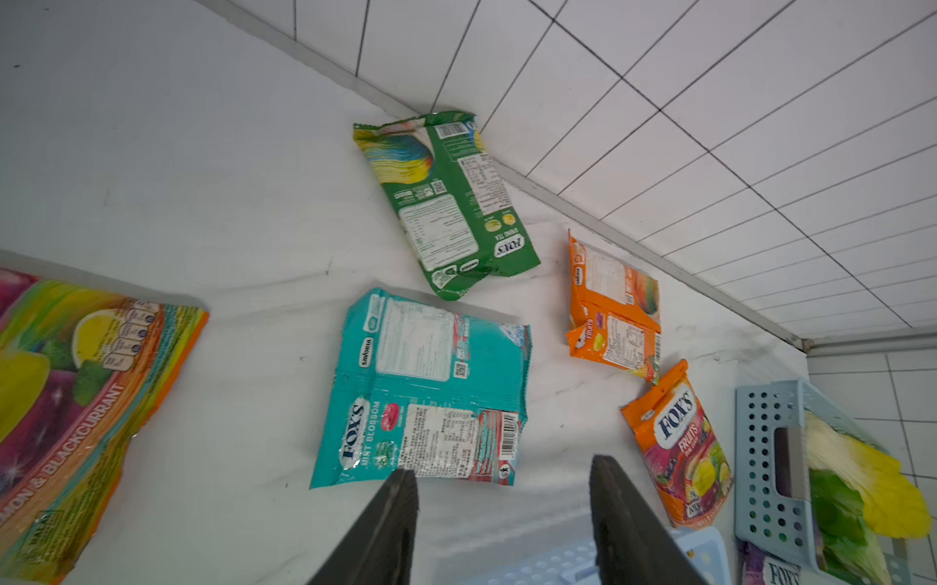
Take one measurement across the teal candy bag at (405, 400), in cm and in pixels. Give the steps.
Real size: about 16.7 cm
Endpoints: (333, 385), (522, 424)
Size in the image = sqrt((522 - 333)^2 + (424 - 385)^2) = 193 px
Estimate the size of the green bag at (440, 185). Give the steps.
Real size: about 16.5 cm
Endpoints: (410, 118), (482, 278)
Size in the image = sqrt((482 - 410)^2 + (278 - 118)^2) = 175 px
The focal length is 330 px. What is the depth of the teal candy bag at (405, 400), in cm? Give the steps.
Depth = focal length * real size / size in the image = 330 * 16.7 / 193 = 28.6 cm
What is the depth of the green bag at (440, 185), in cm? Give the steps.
Depth = focal length * real size / size in the image = 330 * 16.5 / 175 = 31.1 cm
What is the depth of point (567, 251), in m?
0.407
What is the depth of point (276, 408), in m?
0.231
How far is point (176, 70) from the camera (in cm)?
24.9
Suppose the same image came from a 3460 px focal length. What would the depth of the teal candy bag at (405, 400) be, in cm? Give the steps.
Depth = focal length * real size / size in the image = 3460 * 16.7 / 193 = 299.4 cm
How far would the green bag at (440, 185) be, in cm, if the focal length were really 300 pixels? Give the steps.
Depth = focal length * real size / size in the image = 300 * 16.5 / 175 = 28.3 cm
